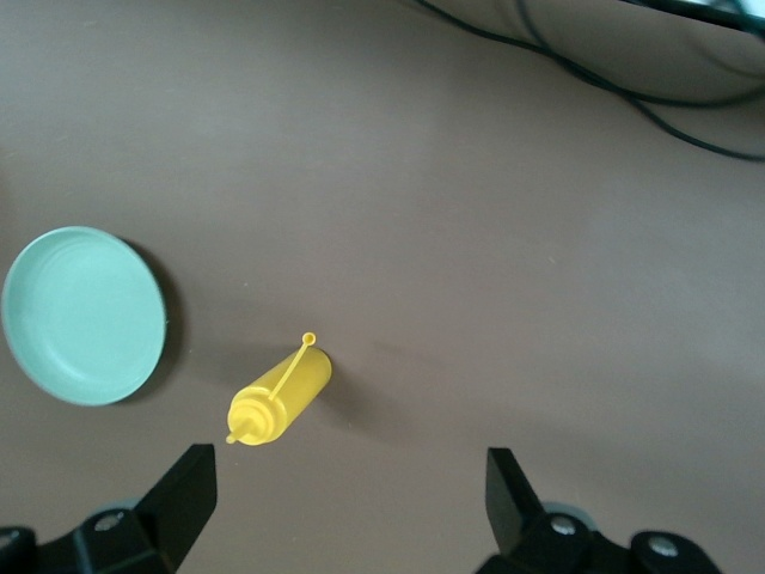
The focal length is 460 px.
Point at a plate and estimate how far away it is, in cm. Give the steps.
Location: (84, 307)
Edges: (21, 253), (146, 378)
Span in pixels = sqrt((146 - 21)^2 + (378 - 253)^2) = 177 px
Physical span: about 19.6 cm
Distance = focal length * physical span / span in pixels = 460 * 19.6 / 177 = 50.9 cm
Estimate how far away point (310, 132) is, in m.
0.471
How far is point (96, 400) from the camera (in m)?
0.518
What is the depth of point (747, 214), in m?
0.421
